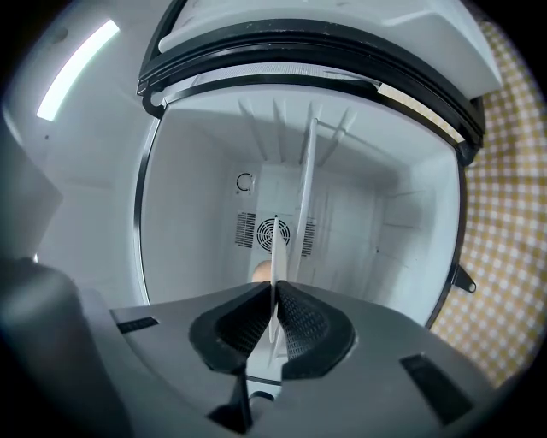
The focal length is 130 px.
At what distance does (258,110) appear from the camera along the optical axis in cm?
12.8

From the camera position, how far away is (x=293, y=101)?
0.109 metres

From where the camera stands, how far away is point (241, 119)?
14.5 cm

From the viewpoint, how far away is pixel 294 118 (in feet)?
0.444

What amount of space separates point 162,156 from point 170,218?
0.090m

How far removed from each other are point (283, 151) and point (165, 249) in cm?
26.1

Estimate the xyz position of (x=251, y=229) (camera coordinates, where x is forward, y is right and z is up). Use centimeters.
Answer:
(31.8, -5.7, -2.6)

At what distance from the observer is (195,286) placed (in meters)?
0.221

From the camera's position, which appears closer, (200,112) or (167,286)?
(200,112)

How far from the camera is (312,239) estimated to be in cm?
30.3

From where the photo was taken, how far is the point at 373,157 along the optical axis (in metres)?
0.178

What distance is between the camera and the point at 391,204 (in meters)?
0.222

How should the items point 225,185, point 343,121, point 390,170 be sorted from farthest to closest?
1. point 225,185
2. point 390,170
3. point 343,121

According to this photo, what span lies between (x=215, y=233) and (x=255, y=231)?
0.098 meters

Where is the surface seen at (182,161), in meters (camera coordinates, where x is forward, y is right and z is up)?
(0.165, -0.142, 0.089)

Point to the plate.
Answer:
(276, 243)

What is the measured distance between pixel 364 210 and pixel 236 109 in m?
0.332

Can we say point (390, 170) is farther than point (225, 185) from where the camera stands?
No
